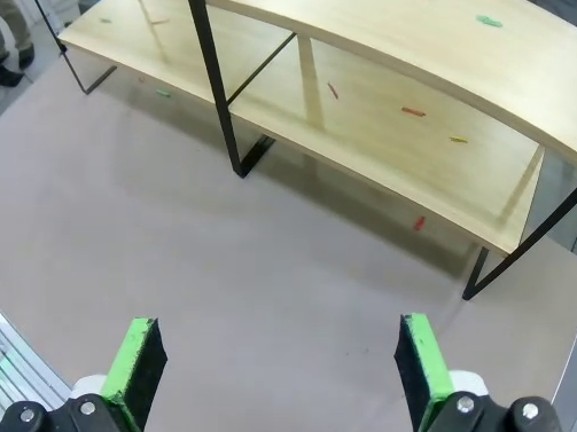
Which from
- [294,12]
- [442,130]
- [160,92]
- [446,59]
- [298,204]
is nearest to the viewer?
[446,59]

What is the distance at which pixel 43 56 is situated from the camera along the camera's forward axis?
215.1 centimetres

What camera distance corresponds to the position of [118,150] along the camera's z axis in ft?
2.311

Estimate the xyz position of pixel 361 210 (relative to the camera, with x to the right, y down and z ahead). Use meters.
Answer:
(0.112, -0.009, 0.629)

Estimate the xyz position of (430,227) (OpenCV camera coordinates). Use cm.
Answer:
(21.8, 1.8, 61.1)

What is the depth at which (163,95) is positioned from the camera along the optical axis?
0.759m

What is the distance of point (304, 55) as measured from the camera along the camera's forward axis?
0.567 meters

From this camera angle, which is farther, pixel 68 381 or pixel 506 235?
pixel 68 381

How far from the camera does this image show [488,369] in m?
0.510

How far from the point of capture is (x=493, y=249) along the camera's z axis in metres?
0.427

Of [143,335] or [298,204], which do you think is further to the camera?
[298,204]

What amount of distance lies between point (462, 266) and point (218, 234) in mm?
372

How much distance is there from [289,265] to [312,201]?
11.0 cm

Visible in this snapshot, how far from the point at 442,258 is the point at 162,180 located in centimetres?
46.4

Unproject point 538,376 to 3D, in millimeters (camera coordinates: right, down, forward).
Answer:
(366, 233, 496)

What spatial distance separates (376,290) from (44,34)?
2.759 meters

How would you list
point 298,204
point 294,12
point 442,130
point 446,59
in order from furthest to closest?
point 298,204, point 442,130, point 294,12, point 446,59

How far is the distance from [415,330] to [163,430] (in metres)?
0.503

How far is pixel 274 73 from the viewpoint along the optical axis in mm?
551

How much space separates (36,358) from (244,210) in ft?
1.711

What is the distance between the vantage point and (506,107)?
0.284m

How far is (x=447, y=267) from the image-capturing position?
1.908 feet

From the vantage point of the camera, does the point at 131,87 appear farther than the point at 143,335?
Yes
